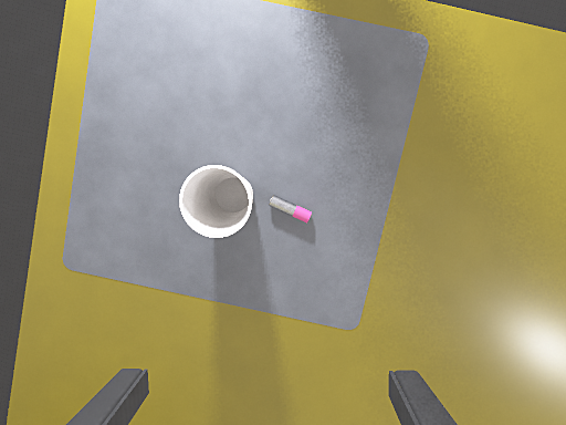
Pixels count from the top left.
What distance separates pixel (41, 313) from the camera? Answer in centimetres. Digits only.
43.7
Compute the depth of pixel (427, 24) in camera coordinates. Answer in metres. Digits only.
0.380
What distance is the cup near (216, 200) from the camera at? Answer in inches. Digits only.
15.9
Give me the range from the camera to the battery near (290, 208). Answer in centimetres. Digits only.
39.5
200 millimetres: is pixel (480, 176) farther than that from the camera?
yep
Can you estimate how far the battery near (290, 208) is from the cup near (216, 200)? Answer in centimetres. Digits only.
8.9
